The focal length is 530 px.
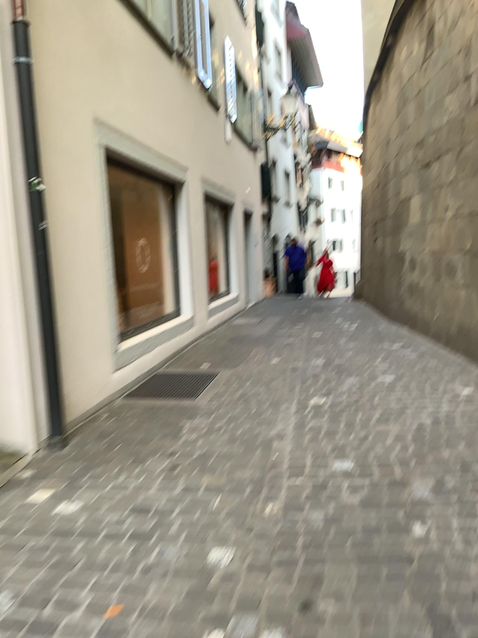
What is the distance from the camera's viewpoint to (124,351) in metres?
4.84

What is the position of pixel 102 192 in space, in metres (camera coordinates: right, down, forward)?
(-1.12, -0.99, 4.36)

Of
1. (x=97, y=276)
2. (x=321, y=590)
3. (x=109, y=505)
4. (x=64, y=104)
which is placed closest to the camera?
(x=321, y=590)

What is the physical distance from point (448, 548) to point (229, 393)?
8.31 feet

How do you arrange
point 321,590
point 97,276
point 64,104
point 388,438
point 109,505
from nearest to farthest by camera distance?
1. point 321,590
2. point 109,505
3. point 388,438
4. point 64,104
5. point 97,276

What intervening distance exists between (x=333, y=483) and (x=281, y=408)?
129 centimetres

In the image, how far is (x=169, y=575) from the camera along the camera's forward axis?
6.48 ft

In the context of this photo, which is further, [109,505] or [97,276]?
[97,276]

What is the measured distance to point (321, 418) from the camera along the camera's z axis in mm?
3627

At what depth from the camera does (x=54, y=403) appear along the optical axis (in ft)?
11.0

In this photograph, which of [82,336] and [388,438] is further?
[82,336]

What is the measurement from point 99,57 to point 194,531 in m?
3.74

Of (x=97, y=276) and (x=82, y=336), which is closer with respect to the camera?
(x=82, y=336)

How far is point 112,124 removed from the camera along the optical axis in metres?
4.60

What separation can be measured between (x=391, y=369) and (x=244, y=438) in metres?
2.05

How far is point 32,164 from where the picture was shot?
10.8 ft

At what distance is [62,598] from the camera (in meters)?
1.85

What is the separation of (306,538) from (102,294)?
2.64 m

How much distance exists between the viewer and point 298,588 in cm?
188

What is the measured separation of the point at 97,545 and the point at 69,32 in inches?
134

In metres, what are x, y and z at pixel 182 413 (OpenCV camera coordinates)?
(-0.41, 0.75, 3.90)

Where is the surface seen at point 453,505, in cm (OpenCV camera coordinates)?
(95, 85, 233)

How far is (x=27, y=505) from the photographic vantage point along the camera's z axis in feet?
8.27
